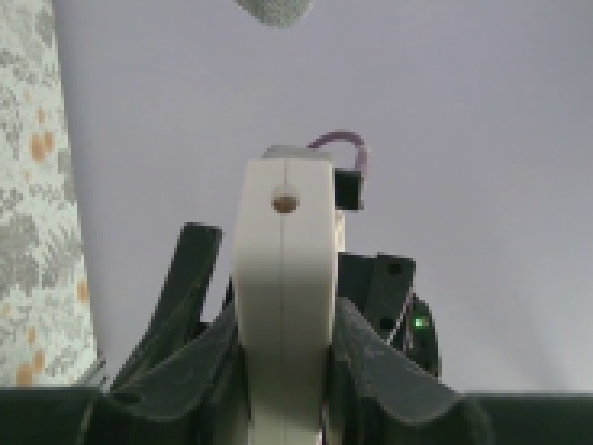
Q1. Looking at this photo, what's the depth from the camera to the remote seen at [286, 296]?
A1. roughly 3.8 inches

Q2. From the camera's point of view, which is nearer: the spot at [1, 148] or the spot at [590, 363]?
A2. the spot at [1, 148]

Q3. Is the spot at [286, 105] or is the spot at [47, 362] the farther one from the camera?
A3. the spot at [286, 105]

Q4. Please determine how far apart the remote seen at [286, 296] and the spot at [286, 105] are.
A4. roughly 29.6 inches

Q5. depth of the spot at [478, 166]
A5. roughly 32.9 inches

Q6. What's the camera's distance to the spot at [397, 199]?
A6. roughly 33.0 inches

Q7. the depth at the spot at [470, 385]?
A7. roughly 34.6 inches

